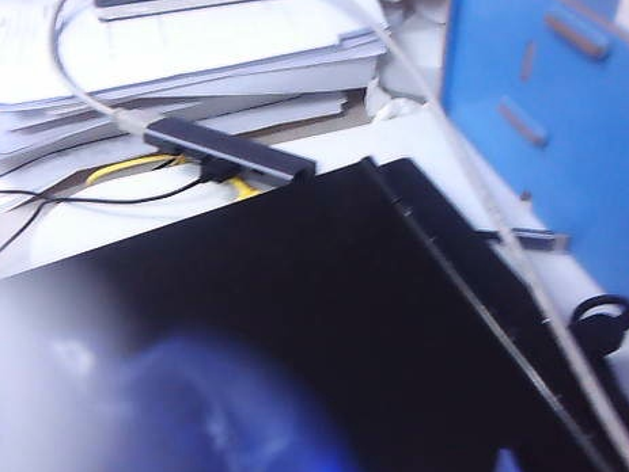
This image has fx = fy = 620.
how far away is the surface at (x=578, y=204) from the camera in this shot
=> roughly 11.4 in
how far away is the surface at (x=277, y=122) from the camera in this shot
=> roughly 18.7 in
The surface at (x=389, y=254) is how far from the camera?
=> roughly 11.3 in
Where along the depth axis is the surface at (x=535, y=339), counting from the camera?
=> roughly 9.9 in
